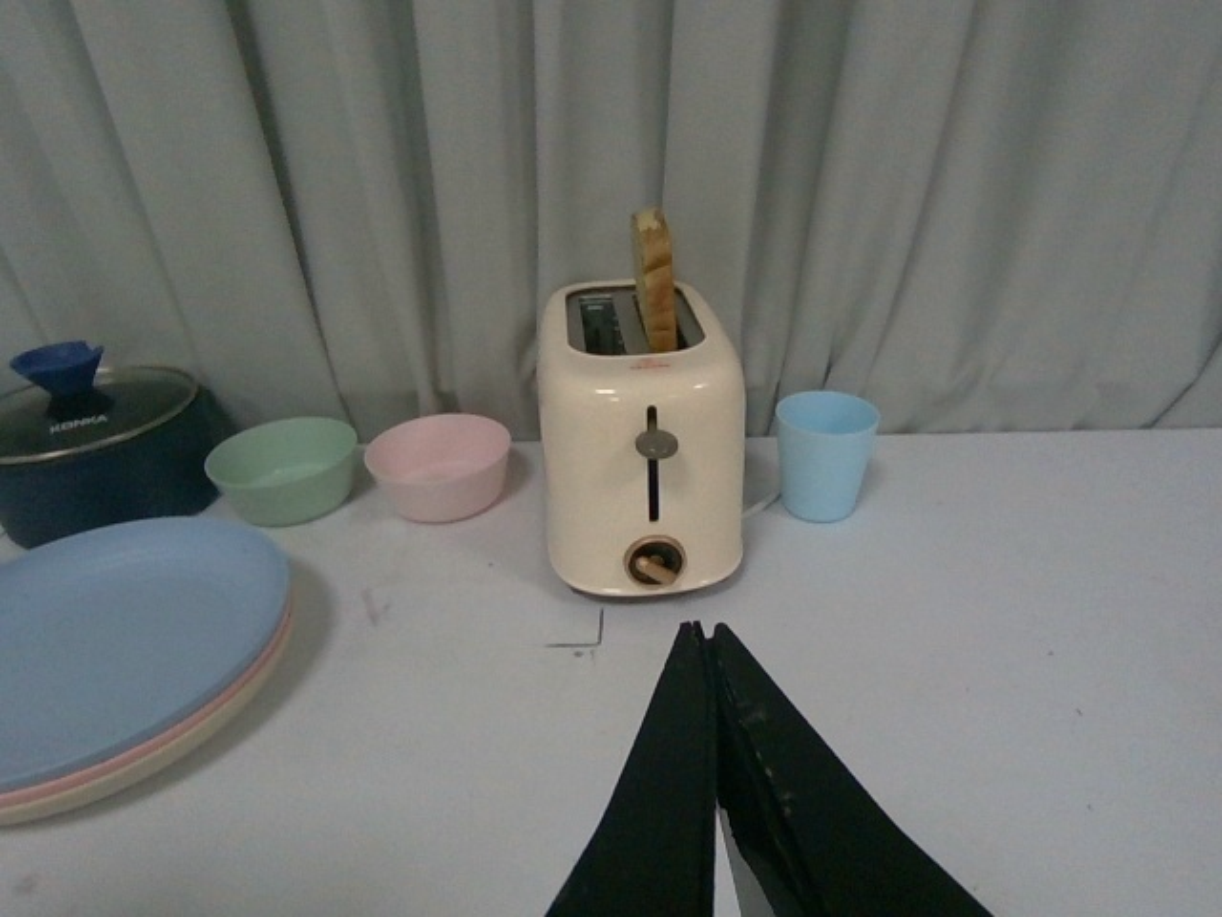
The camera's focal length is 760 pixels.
(1) After trading the spots of the toaster and the pale blue cup, which way would the pale blue cup have moved in the picture, left or right?
(a) right
(b) left
Solution: b
(2) Is it wrong to say that the toaster sits right of the pale blue cup from the camera's point of view?
(a) yes
(b) no
Solution: a
